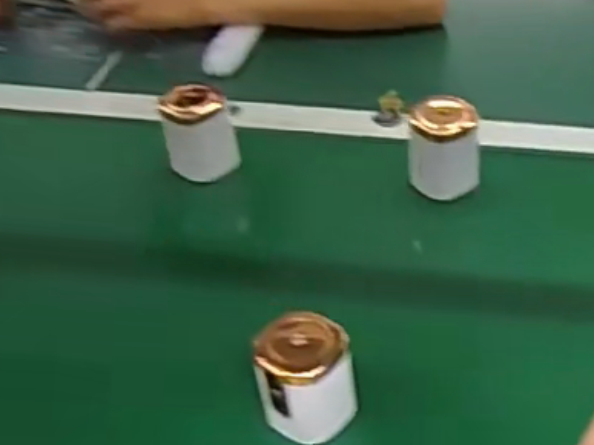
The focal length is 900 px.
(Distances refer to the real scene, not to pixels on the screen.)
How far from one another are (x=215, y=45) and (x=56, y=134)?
21.7 centimetres

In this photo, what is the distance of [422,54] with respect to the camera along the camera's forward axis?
106.1 cm

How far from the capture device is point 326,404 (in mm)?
604

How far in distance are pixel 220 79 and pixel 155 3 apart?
119 millimetres

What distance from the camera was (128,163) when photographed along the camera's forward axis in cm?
112.8

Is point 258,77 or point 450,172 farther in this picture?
point 258,77

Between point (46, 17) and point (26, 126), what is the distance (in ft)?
0.541

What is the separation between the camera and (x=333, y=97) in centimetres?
100.0

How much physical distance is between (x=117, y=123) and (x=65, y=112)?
0.191 ft

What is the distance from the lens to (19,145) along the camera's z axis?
107.6cm

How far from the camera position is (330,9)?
1040mm

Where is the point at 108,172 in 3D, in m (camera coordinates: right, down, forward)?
(-0.217, -0.057, 1.120)

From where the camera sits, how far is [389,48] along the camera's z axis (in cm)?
106.5

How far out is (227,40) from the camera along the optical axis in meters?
1.027

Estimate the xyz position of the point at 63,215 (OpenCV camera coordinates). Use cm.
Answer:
(-26.4, -0.6, 110.6)

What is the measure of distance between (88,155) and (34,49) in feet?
0.521

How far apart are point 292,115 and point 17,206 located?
1.196 ft

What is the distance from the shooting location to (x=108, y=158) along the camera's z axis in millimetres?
1118

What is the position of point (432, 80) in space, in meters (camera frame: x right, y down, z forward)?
(0.156, -0.163, 1.036)
